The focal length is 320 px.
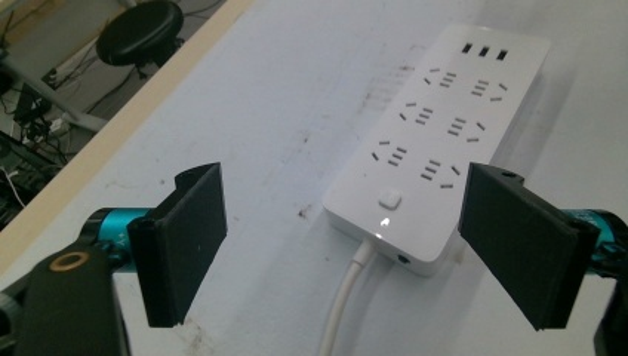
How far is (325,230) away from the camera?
246 mm

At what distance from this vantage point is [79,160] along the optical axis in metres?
0.40

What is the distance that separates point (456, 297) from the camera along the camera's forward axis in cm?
20.0

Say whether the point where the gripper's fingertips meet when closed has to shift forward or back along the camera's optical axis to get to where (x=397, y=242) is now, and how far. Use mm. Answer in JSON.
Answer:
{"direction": "forward", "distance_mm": 84}

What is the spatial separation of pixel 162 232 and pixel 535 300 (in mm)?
84

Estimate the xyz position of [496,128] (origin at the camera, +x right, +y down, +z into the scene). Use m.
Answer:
(0.128, -0.035, 0.223)

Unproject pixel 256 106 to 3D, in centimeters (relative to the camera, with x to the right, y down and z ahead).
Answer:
(-6.1, -7.7, 34.2)

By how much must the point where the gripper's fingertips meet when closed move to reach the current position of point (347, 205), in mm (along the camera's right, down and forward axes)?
(13, 11, 105)

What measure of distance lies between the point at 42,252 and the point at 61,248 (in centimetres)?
2.1

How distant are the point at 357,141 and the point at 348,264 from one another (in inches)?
4.33

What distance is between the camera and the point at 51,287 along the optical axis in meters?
0.06

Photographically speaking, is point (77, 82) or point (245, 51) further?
point (77, 82)

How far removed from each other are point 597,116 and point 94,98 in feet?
6.64

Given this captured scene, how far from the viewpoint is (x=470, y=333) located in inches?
7.41

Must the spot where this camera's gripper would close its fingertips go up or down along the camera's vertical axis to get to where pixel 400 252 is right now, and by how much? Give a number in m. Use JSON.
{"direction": "down", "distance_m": 0.039}

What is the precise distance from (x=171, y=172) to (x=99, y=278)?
28.1 cm

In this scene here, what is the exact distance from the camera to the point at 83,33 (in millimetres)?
1745

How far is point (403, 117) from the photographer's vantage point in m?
0.25

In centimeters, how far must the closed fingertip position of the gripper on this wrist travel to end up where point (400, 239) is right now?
10.0

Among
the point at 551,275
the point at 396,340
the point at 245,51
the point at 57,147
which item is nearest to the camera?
the point at 551,275

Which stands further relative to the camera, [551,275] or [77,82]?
[77,82]

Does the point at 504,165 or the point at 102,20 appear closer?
the point at 504,165

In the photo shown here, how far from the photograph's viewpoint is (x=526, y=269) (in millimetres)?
74

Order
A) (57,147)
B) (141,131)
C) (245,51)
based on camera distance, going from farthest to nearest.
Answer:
(57,147) → (245,51) → (141,131)

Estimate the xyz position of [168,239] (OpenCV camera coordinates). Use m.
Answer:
(-0.032, 0.014, 0.071)

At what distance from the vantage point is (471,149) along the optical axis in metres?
0.22

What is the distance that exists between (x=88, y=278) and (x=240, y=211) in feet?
0.71
